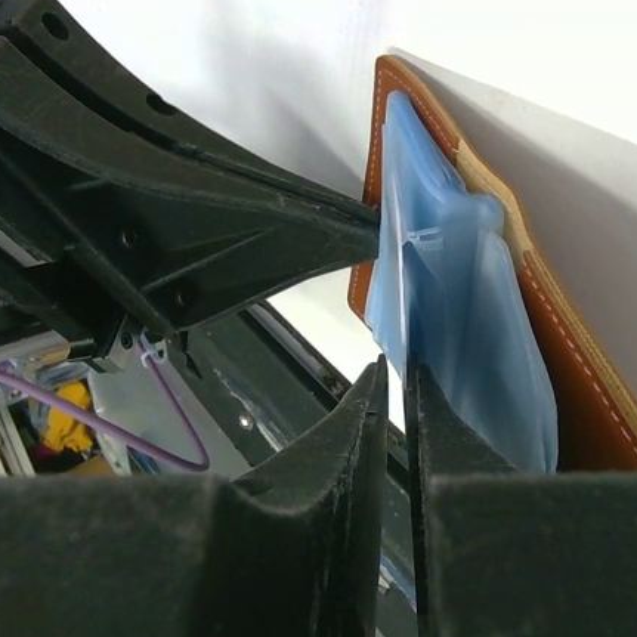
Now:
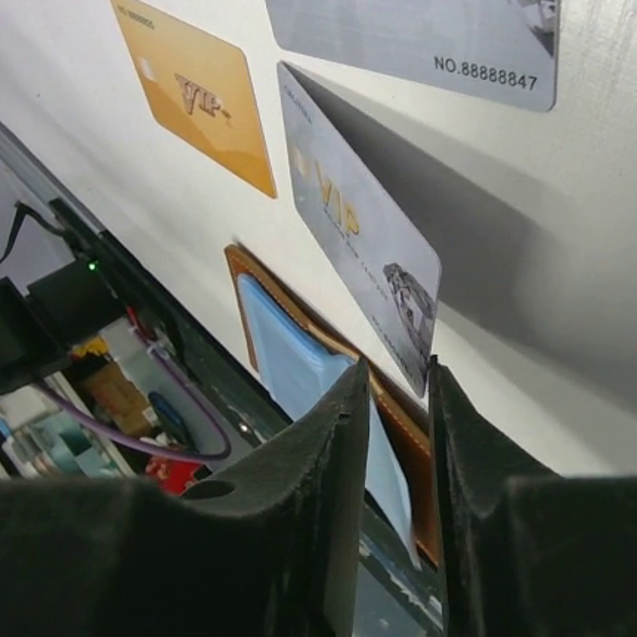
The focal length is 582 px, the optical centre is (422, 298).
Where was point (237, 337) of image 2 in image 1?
hidden
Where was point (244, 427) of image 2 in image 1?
[245, 421]
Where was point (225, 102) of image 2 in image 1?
out of view
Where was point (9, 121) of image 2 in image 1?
hidden
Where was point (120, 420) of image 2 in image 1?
hidden
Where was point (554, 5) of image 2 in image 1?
out of view
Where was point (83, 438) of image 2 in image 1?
hidden
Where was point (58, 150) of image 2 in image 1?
hidden
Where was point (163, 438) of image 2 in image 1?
hidden
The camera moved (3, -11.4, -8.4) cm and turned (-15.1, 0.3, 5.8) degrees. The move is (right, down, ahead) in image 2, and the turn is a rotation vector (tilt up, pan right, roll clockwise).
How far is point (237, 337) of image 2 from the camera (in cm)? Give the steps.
Same point in image 1: hidden, so can't triangulate
Depth by eye: about 34.8 cm
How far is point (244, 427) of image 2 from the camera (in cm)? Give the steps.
Same point in image 1: (245, 421)
Lens distortion: small
Without the rotation = (245, 421) rotated by (15.1, -0.3, -5.8) degrees = (251, 283)
Parallax in y = 283 - 427 = -144 px
Pixels from centre = 283 - 298 = -15 px
Depth = (focal length * move down - pixels from centre * move ahead) / parallax = (582 * (-11.4) - (-15) * (-8.4)) / (-144) = (-6634.8 - 126) / (-144) = -6760.8 / (-144) = 47.0 cm
